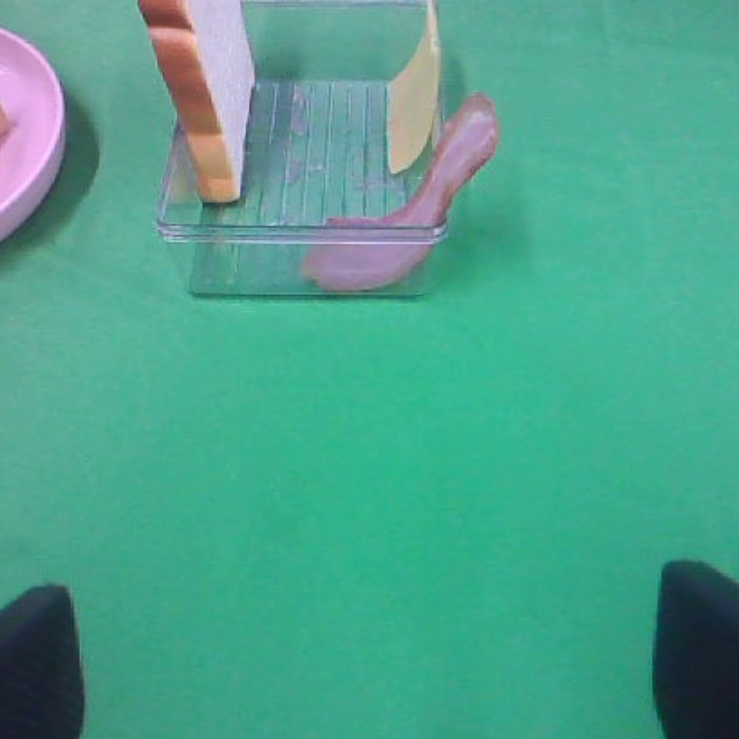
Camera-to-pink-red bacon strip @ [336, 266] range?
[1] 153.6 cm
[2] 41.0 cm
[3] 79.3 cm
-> [2]
